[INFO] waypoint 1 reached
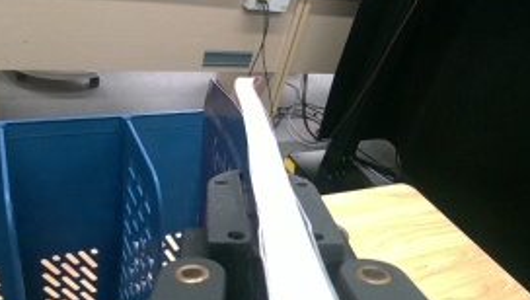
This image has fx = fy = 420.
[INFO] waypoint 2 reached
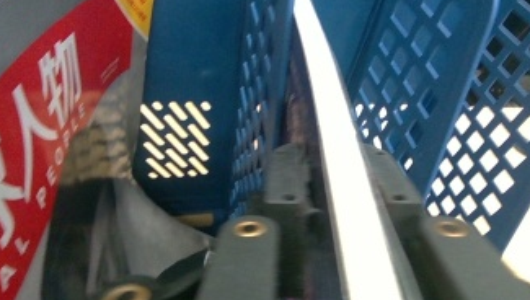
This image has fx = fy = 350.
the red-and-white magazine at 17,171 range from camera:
0.10 m.
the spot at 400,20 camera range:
0.19 m.
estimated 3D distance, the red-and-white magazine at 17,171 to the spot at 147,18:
0.12 m.
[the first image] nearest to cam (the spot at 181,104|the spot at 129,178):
The spot at 129,178.
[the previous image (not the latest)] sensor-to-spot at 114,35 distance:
1.46 m.
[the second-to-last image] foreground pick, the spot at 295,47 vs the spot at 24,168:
The spot at 24,168.
